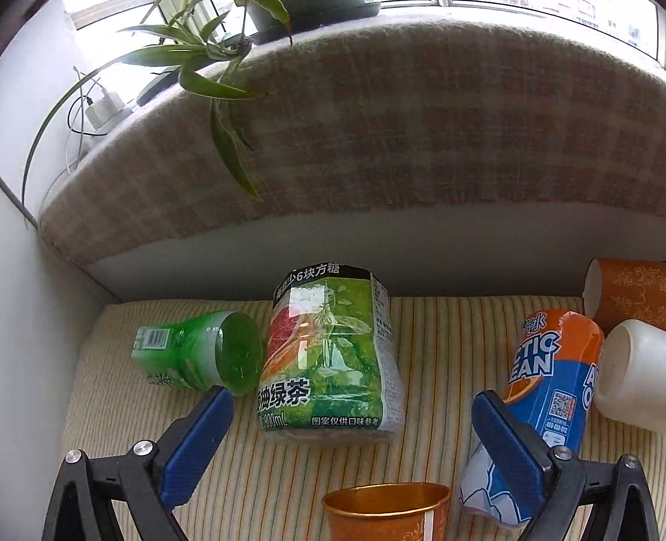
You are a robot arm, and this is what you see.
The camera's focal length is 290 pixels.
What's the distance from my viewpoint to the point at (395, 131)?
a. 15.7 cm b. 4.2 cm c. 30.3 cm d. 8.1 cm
a.
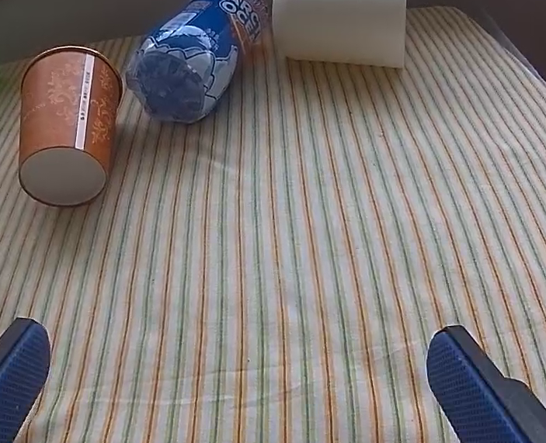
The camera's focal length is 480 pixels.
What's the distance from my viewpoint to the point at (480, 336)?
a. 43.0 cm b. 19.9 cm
b.
